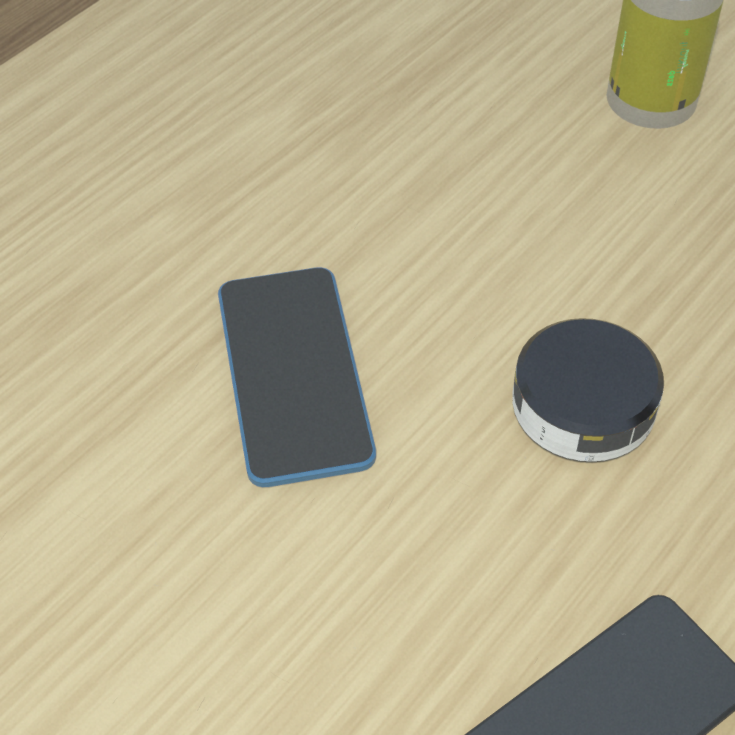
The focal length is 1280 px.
please estimate depth for the phone near (295, 378)
Measure in inches. A rough figure will do.
30 in
What's the z-distance of the can near (587, 389) from the camera (inches)? A rough figure will do.
29 in
How much more distant than point (529, 607) is point (235, 72) (inches)? A rough figure will do.
11 in
